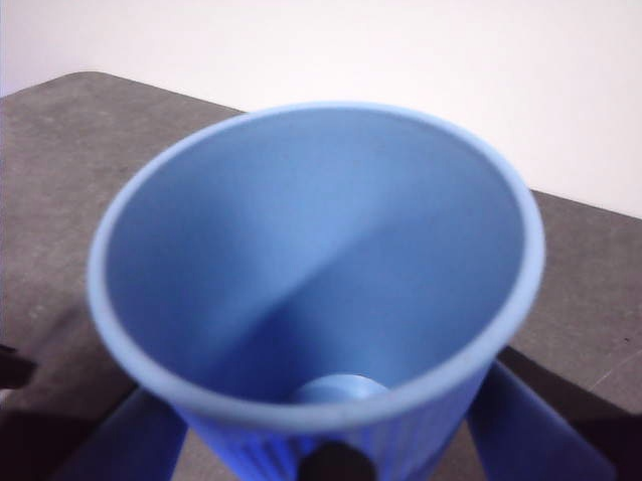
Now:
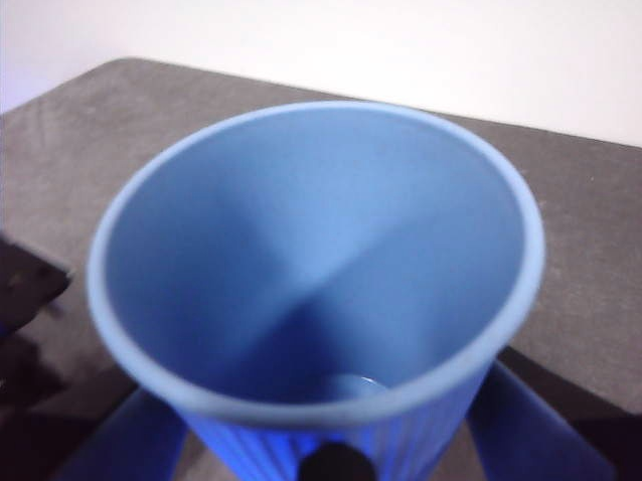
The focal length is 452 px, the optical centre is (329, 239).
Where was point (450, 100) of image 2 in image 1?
hidden
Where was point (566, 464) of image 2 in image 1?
on the gripper
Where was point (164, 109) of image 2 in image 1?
[125, 125]
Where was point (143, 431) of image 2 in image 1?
on the gripper
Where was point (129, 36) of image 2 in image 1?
[95, 51]
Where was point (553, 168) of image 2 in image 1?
hidden
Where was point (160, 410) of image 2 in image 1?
on the gripper
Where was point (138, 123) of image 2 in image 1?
[97, 136]
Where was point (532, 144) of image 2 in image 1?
hidden
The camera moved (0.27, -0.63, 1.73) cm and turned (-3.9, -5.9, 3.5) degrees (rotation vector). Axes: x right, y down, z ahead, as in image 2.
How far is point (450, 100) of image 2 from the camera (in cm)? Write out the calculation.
Match in image 1: hidden, so can't triangulate
Estimated depth ≈ 71.1 cm
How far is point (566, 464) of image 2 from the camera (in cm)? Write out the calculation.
Match in image 1: it moves with the camera, so can't triangulate
Estimated depth ≈ 7.8 cm
